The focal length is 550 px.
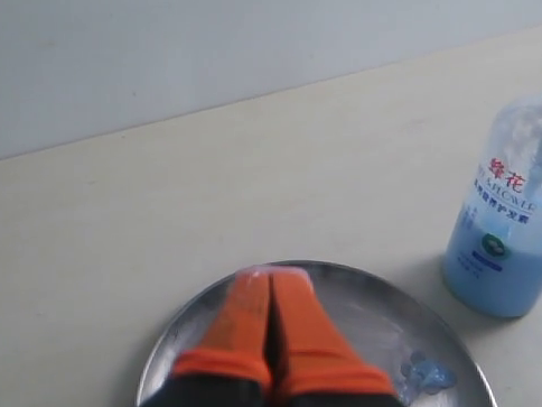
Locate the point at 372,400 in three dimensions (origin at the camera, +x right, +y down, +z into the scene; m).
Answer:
(0.013, 0.026, 0.075)

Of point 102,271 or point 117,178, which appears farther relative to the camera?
point 117,178

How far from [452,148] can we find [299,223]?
0.764ft

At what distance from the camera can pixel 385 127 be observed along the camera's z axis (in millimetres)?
688

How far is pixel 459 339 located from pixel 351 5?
0.453m

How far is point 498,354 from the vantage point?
1.499 ft

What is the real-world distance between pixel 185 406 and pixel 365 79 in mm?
748

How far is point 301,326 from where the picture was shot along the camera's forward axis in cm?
9.4

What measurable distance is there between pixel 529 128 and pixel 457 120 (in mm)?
330

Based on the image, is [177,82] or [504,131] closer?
[504,131]

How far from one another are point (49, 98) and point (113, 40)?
0.307ft

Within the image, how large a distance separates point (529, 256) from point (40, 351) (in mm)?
386

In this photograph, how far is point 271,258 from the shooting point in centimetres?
52.2

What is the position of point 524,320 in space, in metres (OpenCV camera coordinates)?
(0.216, 0.099, 0.483)

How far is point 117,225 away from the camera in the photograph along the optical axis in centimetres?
54.6

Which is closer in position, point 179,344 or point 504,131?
point 504,131

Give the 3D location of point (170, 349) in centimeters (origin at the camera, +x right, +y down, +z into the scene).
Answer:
(-7.8, 11.2, 43.7)

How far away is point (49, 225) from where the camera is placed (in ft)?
1.779

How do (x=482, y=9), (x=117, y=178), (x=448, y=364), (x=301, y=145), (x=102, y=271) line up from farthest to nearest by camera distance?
(x=482, y=9)
(x=301, y=145)
(x=117, y=178)
(x=102, y=271)
(x=448, y=364)

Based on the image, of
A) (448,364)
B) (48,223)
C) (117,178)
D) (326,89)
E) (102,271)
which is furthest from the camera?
(326,89)

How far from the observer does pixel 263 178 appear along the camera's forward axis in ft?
1.991

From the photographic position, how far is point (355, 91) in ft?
2.466

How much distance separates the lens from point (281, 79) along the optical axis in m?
0.734
